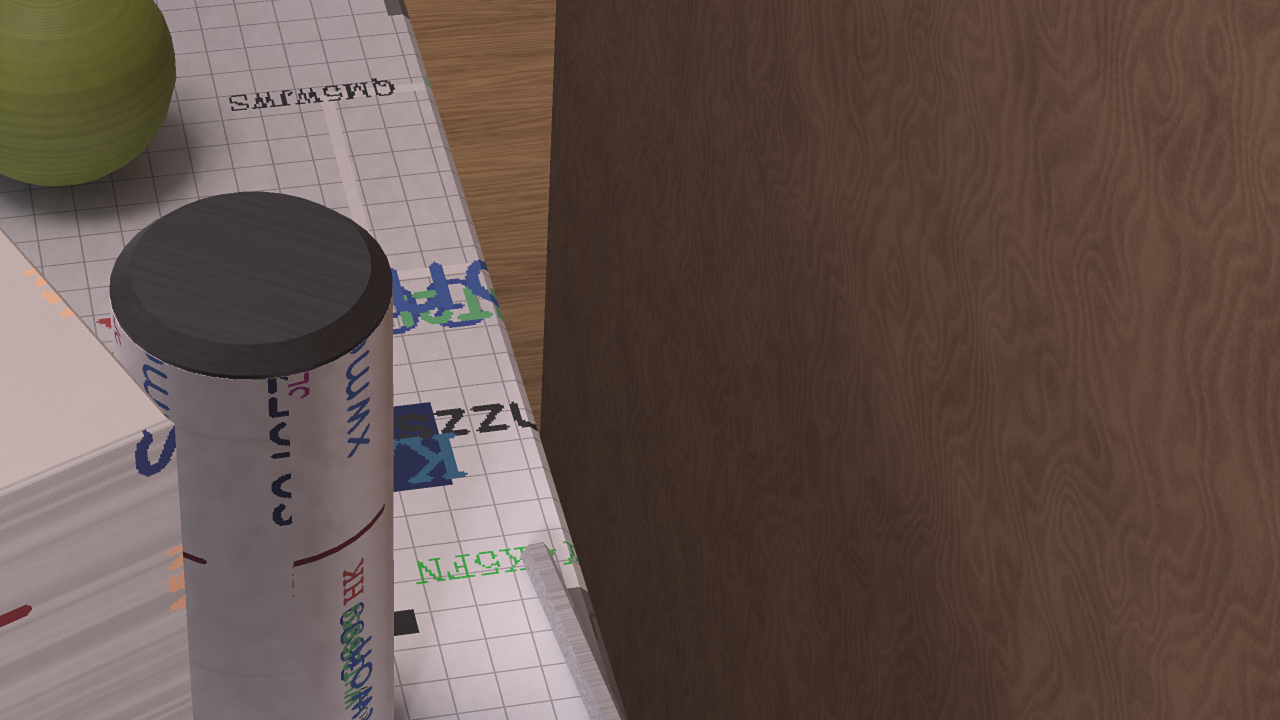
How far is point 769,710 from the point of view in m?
1.24

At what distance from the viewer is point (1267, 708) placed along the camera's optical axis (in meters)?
0.75

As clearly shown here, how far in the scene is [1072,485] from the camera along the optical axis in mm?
864

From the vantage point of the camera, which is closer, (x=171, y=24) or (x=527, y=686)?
(x=527, y=686)

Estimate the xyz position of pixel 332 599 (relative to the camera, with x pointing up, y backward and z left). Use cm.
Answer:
(-4.7, -64.0, 6.0)

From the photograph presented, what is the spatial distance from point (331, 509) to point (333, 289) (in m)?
0.04

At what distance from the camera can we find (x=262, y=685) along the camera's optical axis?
649 millimetres

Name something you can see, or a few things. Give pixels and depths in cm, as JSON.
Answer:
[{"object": "can", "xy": [273, 447], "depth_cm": 60.7}]

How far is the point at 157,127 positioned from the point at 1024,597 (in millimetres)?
276

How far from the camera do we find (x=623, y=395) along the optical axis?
1.44m

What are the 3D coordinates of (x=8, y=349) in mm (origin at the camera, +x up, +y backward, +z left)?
(2, -484, 94)

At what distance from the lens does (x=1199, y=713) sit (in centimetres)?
79.3

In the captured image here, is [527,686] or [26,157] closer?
[527,686]

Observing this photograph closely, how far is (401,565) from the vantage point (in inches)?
29.26

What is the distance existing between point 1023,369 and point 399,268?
18.2cm

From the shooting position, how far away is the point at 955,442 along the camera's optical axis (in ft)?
3.16

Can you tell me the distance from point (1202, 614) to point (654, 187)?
22.51 inches

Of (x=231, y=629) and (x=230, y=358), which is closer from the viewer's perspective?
(x=230, y=358)
